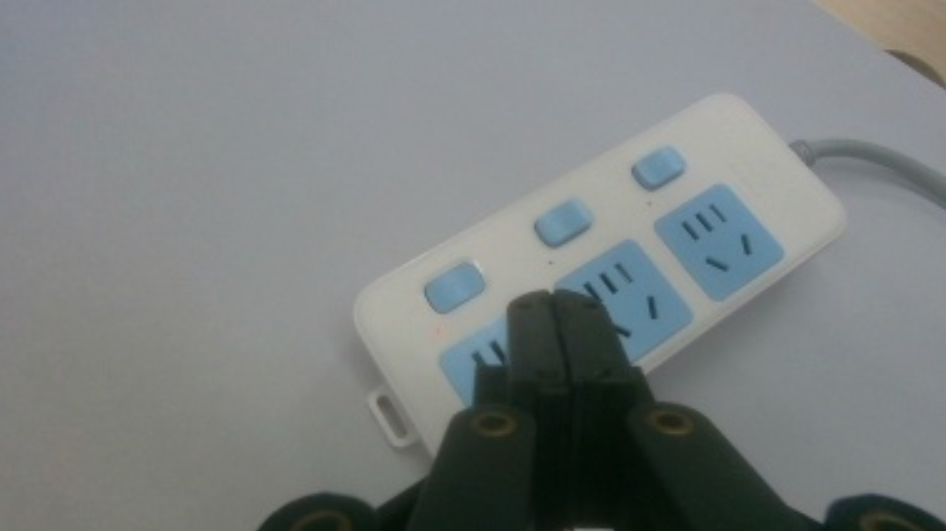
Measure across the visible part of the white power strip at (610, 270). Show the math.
Physical size ≈ 17.6 cm
Edges: (371, 400), (805, 165)
Size in the image = √((805 - 371)² + (400 - 165)²) = 494 px
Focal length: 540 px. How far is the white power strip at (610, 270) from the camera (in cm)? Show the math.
Depth = focal length × physical size / size in the image = 540 × 17.6 / 494 = 19.2 cm
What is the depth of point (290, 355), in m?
0.189
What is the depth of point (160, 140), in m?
0.214
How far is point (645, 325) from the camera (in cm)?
17.0
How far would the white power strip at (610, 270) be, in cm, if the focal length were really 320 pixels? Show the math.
Depth = focal length × physical size / size in the image = 320 × 17.6 / 494 = 11.4 cm
